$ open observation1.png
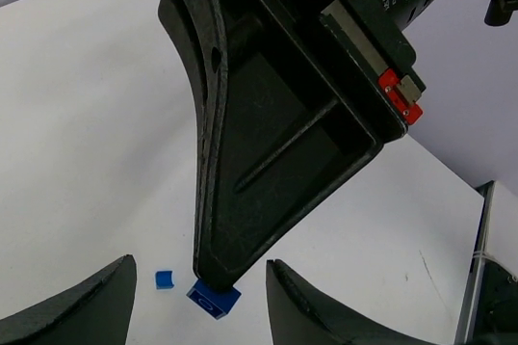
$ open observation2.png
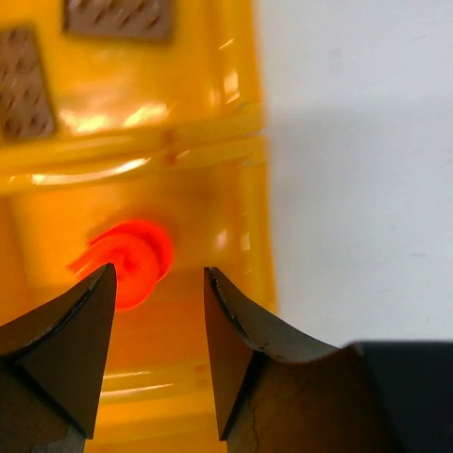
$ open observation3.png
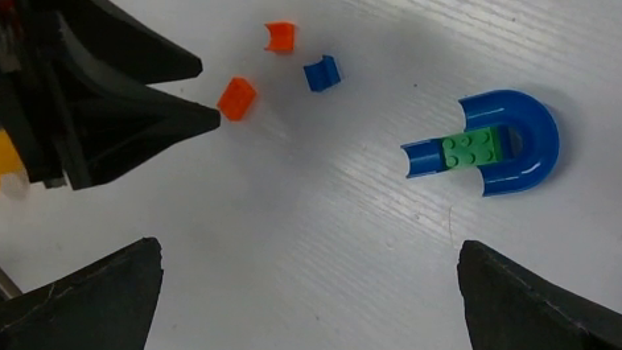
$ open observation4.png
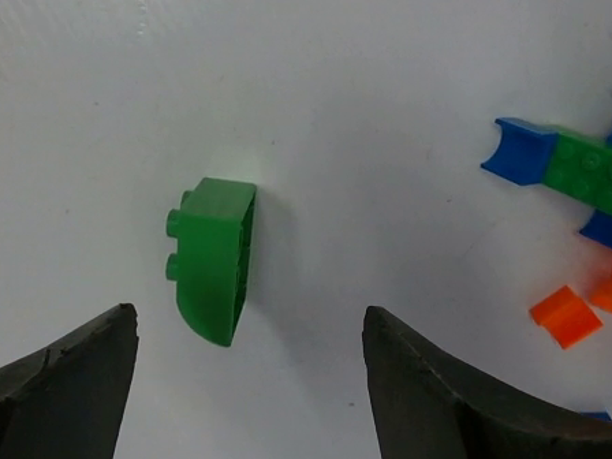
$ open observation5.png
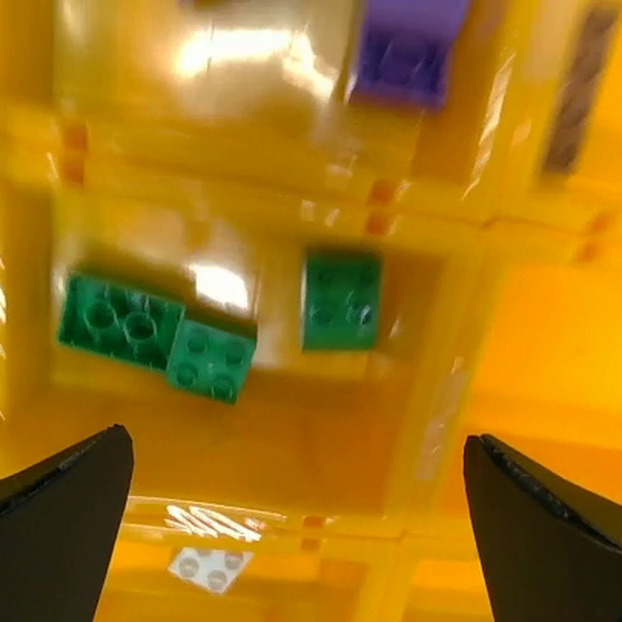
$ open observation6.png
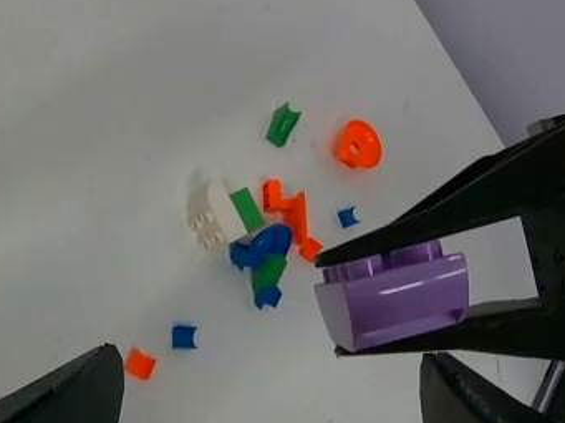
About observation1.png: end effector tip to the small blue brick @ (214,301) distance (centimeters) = 1.9
